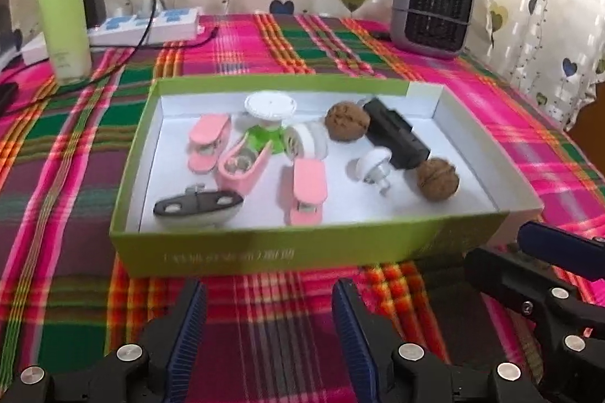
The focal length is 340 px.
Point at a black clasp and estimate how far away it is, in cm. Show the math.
Position in the image: (197, 205)
Opposite edges: (153, 211), (236, 192)
Size in pixels = √((236 - 153)² + (211 - 192)²) = 85 px
True size ≈ 4.3 cm
Depth = focal length · true size / size in pixels = 340 · 4.3 / 85 = 17.2 cm
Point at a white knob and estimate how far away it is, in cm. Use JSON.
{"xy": [370, 165], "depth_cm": 19.6}
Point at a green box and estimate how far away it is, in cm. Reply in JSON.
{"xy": [307, 253], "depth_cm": 15.3}
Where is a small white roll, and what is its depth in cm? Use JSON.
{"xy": [306, 140], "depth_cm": 20.1}
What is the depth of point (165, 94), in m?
0.237
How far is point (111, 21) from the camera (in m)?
0.385
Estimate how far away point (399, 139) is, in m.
0.217
